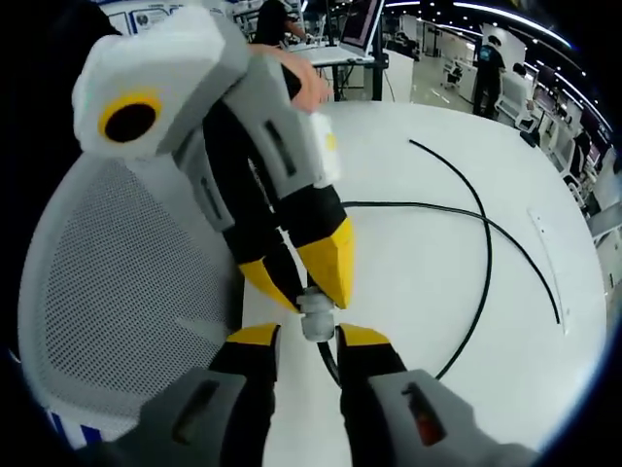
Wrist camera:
> Between point (391, 283) and point (250, 77), what's closest to the camera?
Point (250, 77).
> Which one is closer to the lens, point (398, 106) or point (418, 125), in this image?
Point (418, 125).
> How far from the camera would you say point (405, 162) is?
About 0.339 meters.
> Report the depth value at point (363, 298).
About 0.222 meters.
> What's the distance from my viewpoint to point (314, 344)?
About 0.200 meters.
